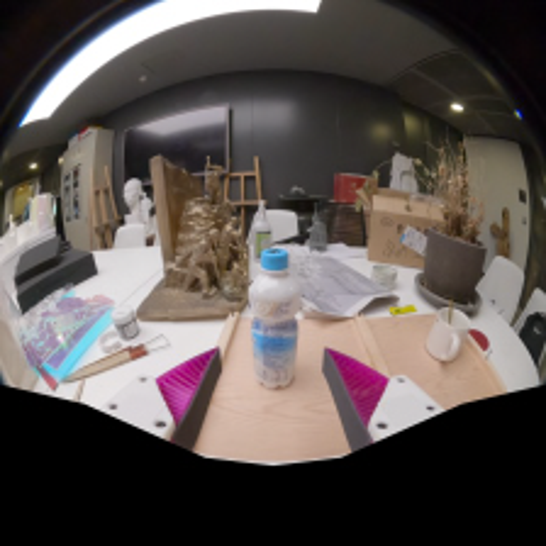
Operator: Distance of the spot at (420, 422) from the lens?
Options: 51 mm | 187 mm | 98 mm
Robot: 51 mm
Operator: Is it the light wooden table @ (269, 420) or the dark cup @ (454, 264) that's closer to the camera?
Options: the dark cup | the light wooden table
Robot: the light wooden table
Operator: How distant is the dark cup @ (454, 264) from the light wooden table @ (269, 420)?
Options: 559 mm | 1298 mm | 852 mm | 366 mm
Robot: 559 mm
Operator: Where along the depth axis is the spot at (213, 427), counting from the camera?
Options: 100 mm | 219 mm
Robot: 219 mm
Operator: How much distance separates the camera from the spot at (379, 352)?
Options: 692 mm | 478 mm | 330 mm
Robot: 330 mm
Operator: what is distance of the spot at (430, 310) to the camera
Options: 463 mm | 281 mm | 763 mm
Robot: 463 mm
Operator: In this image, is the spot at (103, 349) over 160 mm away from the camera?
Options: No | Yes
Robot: Yes
